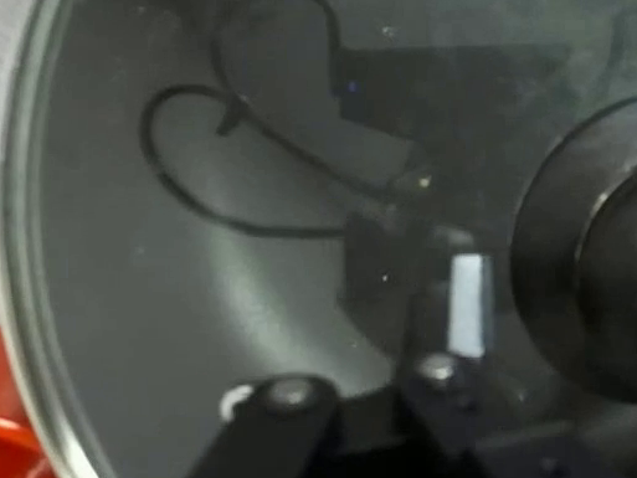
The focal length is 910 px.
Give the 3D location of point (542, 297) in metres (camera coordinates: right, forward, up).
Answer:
(0.040, 0.159, -0.011)

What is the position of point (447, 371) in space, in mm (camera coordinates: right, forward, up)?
(17, 120, -18)

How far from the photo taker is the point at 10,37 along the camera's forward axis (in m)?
0.289

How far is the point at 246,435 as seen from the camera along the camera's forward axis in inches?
4.37

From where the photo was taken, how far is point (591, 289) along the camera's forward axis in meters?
0.149

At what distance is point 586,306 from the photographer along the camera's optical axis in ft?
0.492

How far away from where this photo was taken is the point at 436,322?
140 mm

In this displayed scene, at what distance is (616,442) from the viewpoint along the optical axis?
0.176 meters

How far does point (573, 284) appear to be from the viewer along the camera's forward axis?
0.153 m

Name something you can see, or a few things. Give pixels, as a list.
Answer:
- lid (287,170)

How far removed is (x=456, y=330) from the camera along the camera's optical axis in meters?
0.135

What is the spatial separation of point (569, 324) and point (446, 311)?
0.028m
